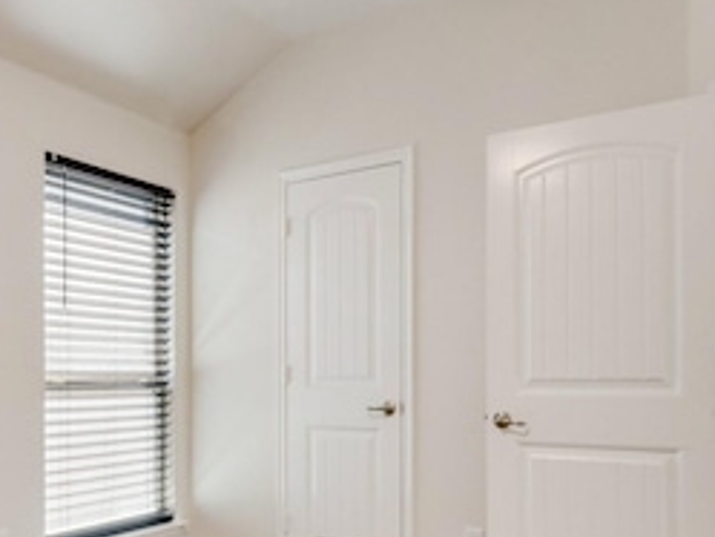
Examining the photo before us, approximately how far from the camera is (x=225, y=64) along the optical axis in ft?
12.6

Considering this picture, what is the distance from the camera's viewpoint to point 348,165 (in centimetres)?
370

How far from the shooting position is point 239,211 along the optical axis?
3.98 metres

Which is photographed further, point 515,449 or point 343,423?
point 343,423

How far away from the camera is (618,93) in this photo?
3.20m

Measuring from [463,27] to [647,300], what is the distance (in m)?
1.46

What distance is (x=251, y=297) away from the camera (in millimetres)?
3861

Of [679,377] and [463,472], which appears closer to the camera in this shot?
[679,377]

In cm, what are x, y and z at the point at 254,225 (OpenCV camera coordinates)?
(-57, -21, 392)

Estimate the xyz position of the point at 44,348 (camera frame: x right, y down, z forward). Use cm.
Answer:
(-144, 37, 314)

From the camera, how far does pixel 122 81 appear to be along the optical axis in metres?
3.55

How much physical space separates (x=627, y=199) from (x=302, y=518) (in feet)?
6.65

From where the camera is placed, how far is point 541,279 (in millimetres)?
3025

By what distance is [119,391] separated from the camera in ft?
11.7

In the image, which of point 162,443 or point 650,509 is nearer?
point 650,509

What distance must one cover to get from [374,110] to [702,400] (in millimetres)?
1898

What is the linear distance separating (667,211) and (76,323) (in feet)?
8.17

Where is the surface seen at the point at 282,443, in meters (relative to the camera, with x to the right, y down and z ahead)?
(-0.40, 0.91, 3.67)

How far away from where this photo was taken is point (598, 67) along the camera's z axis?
10.7 feet

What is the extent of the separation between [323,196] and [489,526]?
1.75 meters

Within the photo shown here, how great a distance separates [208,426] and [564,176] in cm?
215
